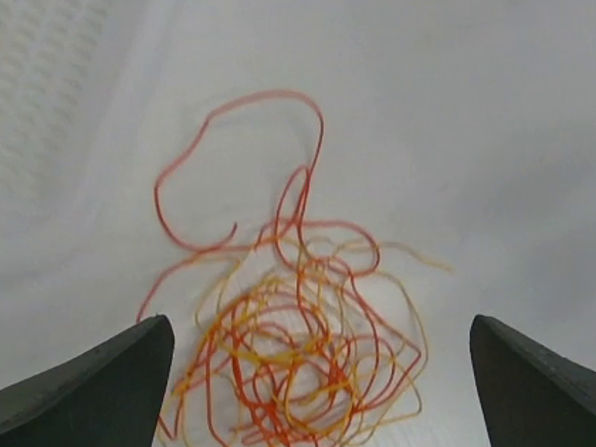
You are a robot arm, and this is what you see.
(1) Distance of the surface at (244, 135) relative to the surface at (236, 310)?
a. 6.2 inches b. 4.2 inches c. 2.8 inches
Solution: b.
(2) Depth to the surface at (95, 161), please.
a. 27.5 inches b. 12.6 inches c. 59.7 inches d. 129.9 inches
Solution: b.
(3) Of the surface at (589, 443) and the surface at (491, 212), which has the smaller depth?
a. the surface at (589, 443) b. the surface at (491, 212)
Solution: a.
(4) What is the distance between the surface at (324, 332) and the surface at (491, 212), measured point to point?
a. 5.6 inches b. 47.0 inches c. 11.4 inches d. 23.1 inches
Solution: a.
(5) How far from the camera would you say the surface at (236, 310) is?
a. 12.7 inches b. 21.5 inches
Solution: a.
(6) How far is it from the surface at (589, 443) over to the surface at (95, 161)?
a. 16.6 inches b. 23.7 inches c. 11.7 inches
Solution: c.
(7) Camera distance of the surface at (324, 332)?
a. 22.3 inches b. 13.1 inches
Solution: b.
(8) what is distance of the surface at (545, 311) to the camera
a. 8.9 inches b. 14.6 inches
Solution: b.
